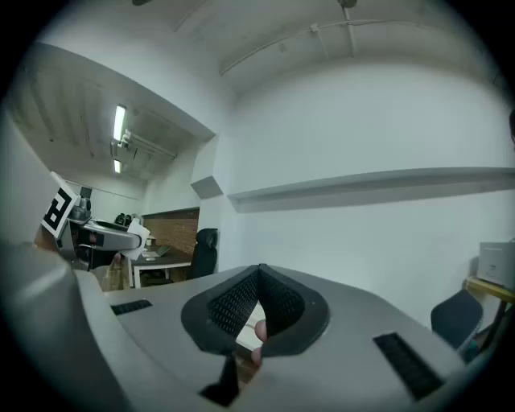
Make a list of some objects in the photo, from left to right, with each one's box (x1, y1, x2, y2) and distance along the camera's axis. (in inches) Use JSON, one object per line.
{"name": "wooden table", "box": [128, 246, 192, 289], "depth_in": 50.4}
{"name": "laptop", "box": [142, 245, 171, 258], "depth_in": 50.2}
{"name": "black office chair", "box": [187, 229, 218, 279], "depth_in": 34.3}

